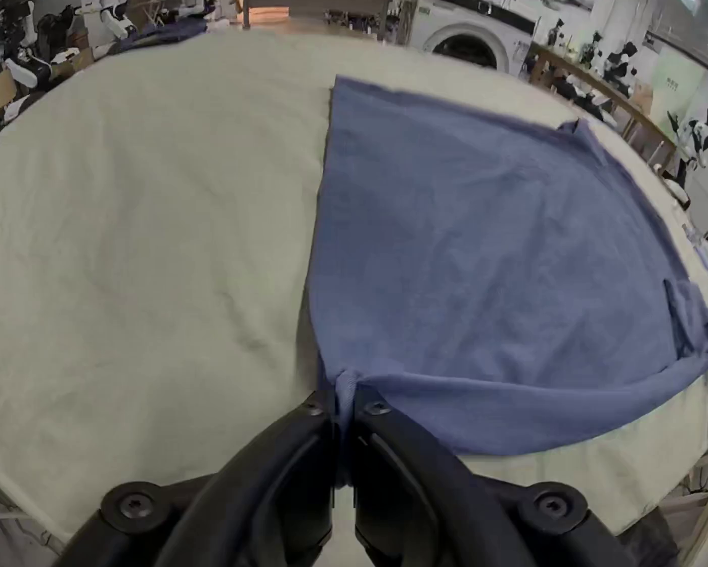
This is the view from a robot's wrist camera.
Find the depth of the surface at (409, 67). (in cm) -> Looks like 52.4 centimetres.
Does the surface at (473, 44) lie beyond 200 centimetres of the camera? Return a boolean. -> false
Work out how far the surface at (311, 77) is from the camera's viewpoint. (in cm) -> Estimated at 38.4 centimetres.
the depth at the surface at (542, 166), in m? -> The depth is 0.319 metres.
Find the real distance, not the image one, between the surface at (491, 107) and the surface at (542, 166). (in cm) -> It comes to 23.2 centimetres.
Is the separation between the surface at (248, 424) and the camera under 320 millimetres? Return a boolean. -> true
